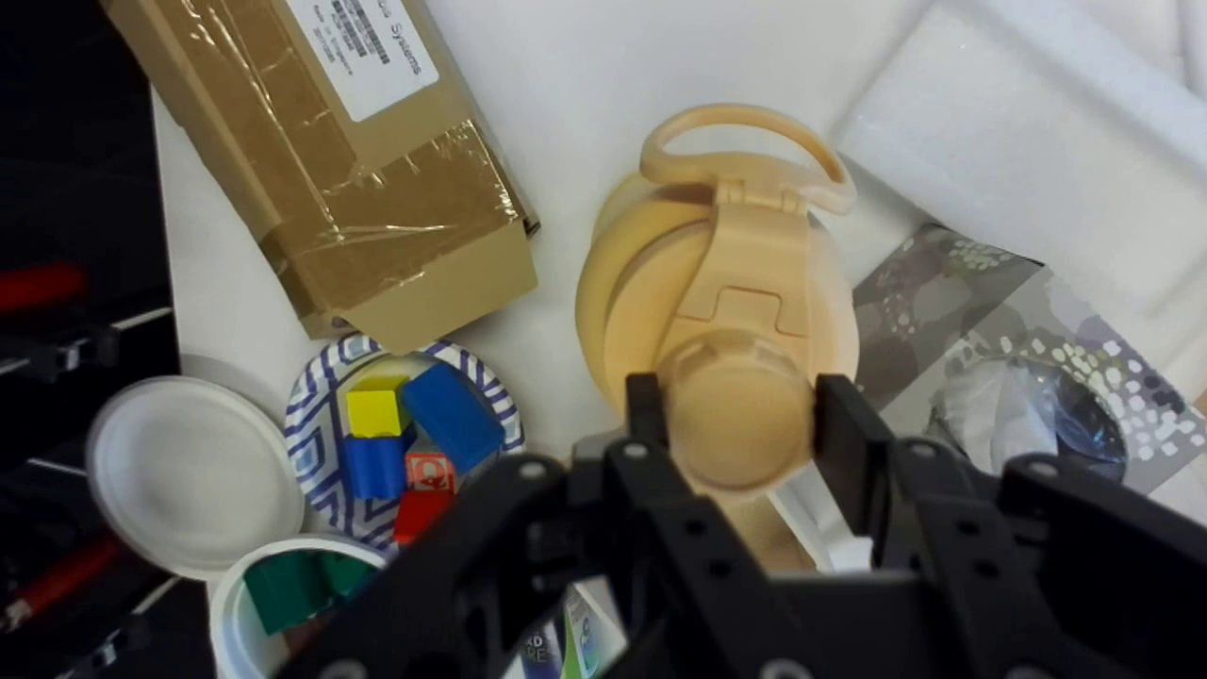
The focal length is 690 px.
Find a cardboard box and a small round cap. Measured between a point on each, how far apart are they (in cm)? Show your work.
Cardboard box: at (330, 179), depth ≈ 35.1 cm
Small round cap: at (740, 410), depth ≈ 16.9 cm
Gap across the image ≈ 19.9 cm
Depth gap = 35.1 − 16.9 = 18.2 cm
Total distance = √(gap across the image² + depth gap²) = √(19.9² + 18.2²) = 27.0 cm
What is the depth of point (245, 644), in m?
0.454
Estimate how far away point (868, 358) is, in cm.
32.9
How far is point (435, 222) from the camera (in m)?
0.357
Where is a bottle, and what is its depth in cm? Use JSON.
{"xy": [603, 311], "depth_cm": 21.5}
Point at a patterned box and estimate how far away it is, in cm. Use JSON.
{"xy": [1000, 325], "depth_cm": 27.3}
